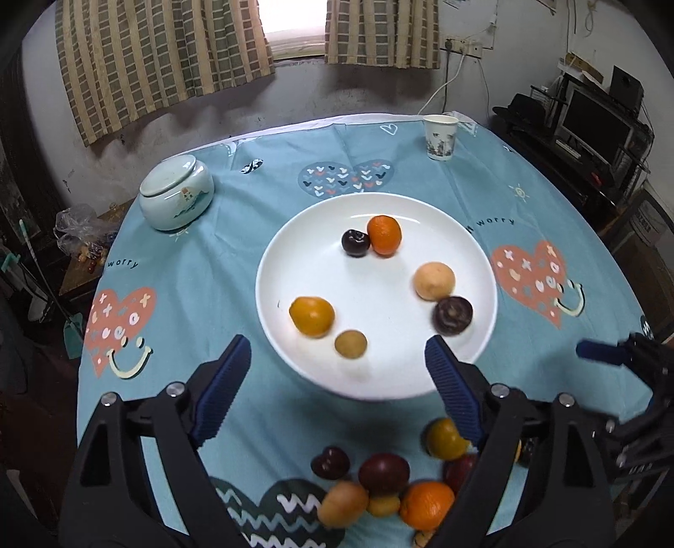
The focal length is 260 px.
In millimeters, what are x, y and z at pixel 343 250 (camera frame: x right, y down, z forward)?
(8, -20, 309)

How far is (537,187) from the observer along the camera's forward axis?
382 mm

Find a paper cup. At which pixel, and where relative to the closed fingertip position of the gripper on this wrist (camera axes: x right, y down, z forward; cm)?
(440, 137), offset (19.5, -27.7, 28.3)

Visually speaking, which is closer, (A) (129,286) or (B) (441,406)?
(B) (441,406)

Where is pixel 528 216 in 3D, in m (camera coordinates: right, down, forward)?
(0.322, -0.086, 0.341)

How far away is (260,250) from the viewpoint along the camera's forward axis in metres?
0.323

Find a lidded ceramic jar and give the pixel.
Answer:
[176, 192]

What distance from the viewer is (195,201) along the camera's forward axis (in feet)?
1.132

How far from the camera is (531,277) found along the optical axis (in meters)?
0.276

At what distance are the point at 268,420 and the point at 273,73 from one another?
1.059m

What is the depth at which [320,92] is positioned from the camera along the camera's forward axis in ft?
2.884

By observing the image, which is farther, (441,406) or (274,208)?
(274,208)

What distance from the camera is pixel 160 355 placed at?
0.755 ft

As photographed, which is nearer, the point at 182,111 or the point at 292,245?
the point at 292,245

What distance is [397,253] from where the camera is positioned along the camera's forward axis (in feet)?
0.998

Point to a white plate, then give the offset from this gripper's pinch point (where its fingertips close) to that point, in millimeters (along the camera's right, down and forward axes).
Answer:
[269,261], offset (-72, -41, 144)

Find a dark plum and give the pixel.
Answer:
(355,243)

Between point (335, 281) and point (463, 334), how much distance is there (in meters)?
0.148

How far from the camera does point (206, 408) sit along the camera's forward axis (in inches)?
2.62

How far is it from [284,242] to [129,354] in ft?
0.797

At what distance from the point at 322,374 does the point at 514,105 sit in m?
1.364
